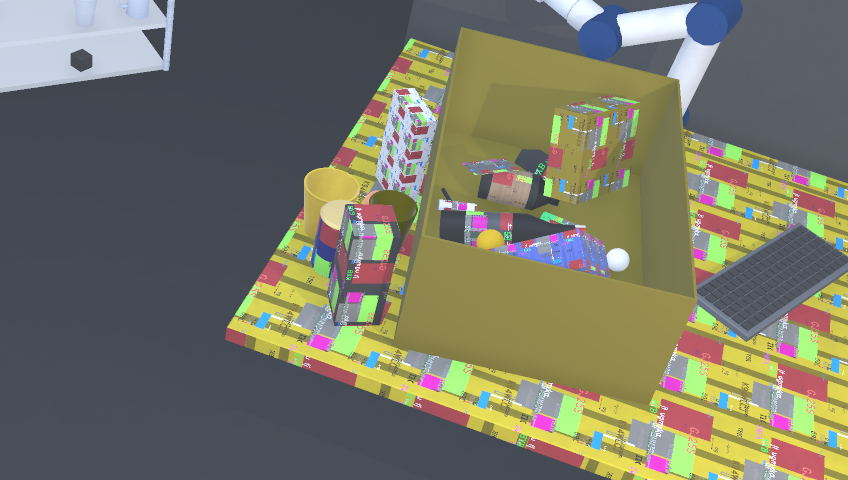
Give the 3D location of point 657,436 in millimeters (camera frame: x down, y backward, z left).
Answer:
(291, -1855, -346)

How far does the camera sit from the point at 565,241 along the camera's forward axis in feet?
5.879

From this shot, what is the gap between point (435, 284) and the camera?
1.801 meters

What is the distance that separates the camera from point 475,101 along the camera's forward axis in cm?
230.2

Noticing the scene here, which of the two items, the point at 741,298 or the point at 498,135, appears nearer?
the point at 741,298

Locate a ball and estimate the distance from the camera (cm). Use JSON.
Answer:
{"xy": [618, 259], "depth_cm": 210.1}

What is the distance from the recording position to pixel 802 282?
2.187 m

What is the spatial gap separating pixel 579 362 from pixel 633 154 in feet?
1.979

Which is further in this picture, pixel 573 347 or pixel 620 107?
pixel 620 107

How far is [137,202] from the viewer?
3340mm

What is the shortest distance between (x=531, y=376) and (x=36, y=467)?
4.119 ft

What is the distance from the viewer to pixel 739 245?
2.262 m

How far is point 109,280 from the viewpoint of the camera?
3096mm

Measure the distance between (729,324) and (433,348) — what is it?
1.731ft

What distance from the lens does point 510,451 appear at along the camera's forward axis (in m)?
2.934

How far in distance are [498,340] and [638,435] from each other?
0.249 meters

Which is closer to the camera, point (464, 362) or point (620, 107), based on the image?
point (464, 362)

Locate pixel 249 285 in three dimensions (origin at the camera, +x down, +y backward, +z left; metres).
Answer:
(0.116, -3.183, 0.444)

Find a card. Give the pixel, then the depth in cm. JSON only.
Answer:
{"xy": [490, 166], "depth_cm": 216.9}
